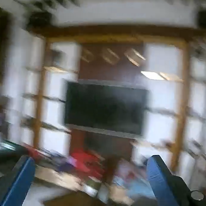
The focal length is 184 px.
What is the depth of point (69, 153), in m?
2.600
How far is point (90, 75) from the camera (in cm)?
252.5
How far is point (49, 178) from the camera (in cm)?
224.6
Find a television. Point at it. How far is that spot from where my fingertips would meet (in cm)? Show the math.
Where the fingertips would meet: pixel (88, 158), depth ≈ 13.1 cm
Television: pixel (106, 108), depth ≈ 235.6 cm
Forward = object depth − fingertip depth = 235.6 − 13.1 = 222.5 cm
Right of the fingertips ≈ 22.4 cm
Down from the fingertips ≈ -6.2 cm
Straight-line distance = √(forward² + right² + down²) = √(222.5² + 22.4² + (-6.2)²) = 223.7 cm
